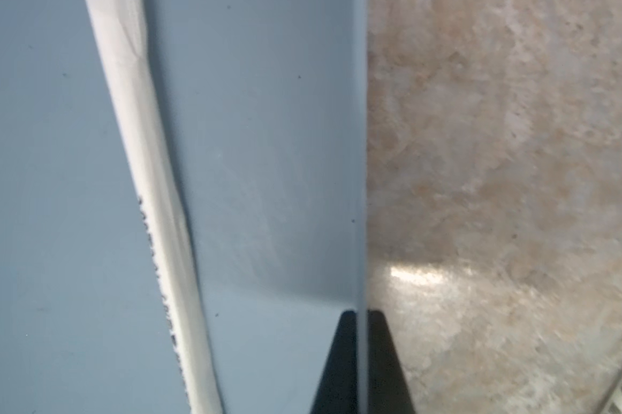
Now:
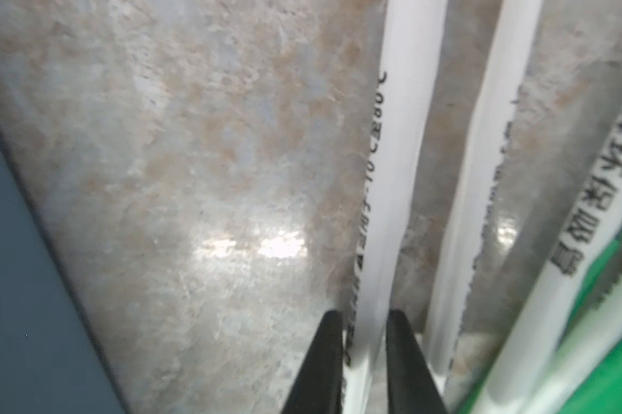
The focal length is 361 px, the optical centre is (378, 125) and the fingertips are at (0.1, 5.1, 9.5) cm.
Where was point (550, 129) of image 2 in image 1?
out of view
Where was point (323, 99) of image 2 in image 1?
out of view
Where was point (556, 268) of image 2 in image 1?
out of view
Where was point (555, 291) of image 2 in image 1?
out of view
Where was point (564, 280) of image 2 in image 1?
out of view
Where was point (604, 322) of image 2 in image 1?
out of view
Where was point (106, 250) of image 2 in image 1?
[407, 249]
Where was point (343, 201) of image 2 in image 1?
out of view
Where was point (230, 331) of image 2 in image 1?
[492, 344]
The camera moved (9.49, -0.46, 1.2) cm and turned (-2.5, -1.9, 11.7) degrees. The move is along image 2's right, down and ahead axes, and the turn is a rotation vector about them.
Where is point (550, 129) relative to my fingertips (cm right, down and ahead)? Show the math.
Match in image 1: out of view, so can't triangulate
Estimated depth: about 8.0 cm
Right of the camera = (x - centre x) * depth / focal length = (550 - 378) * 8.0 / 361 = 3.8 cm
Down from the camera = (y - centre y) * depth / focal length = (129 - 125) * 8.0 / 361 = 0.1 cm
From the fingertips = (right, down, depth) - fingertips = (3.8, 0.1, 8.0) - (0.1, 5.1, 9.5) = (3.7, -5.0, -1.5) cm
Between the fingers? no
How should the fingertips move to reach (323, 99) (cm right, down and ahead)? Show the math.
Match in image 1: out of view, so can't triangulate
Estimated depth: about 8.3 cm
Right of the camera = (x - centre x) * depth / focal length = (323 - 378) * 8.3 / 361 = -1.3 cm
Down from the camera = (y - centre y) * depth / focal length = (99 - 125) * 8.3 / 361 = -0.6 cm
From the fingertips = (right, down, depth) - fingertips = (-1.3, -0.6, 8.3) - (0.1, 5.1, 9.5) = (-1.4, -5.7, -1.2) cm
Between the fingers? no
